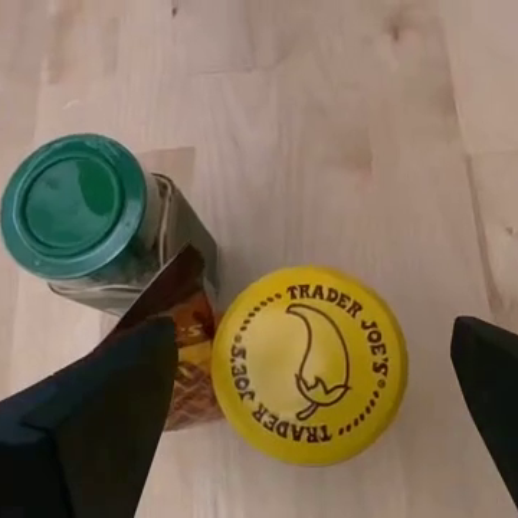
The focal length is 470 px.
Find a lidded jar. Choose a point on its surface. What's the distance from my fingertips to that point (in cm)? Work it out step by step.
Where the fingertips would meet: pixel (313, 345), depth: about 11.0 cm
Lidded jar: pixel (308, 364), depth: about 11.1 cm
Forward = object depth - fingertip depth = 11.1 - 11.0 = 0.1 cm
Right of the fingertips: about -0.1 cm
Down from the fingertips: about 0.5 cm
Straight-line distance = sqrt(forward^2 + right^2 + down^2) = sqrt(0.1^2 + (-0.1)^2 + 0.5^2) = 0.5 cm
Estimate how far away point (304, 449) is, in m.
0.11
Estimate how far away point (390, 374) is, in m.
0.11
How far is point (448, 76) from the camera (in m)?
0.25
